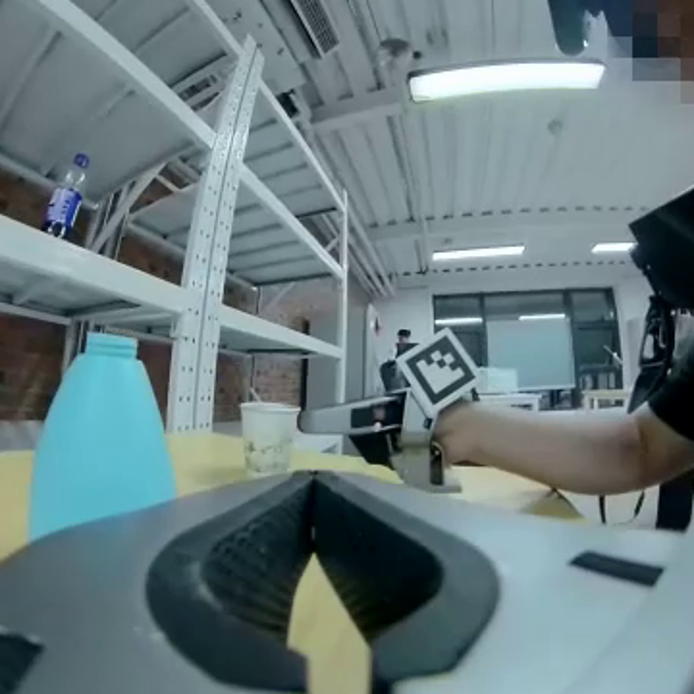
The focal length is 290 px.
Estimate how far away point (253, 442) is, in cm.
32.9
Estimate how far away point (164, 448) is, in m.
0.13
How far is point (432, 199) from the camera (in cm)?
300.5
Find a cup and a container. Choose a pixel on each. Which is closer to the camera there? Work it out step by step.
Cup: pixel (270, 436), depth: about 32.7 cm
Container: pixel (101, 425), depth: about 10.4 cm
Compare the depths: 10.4 < 32.7
Answer: container
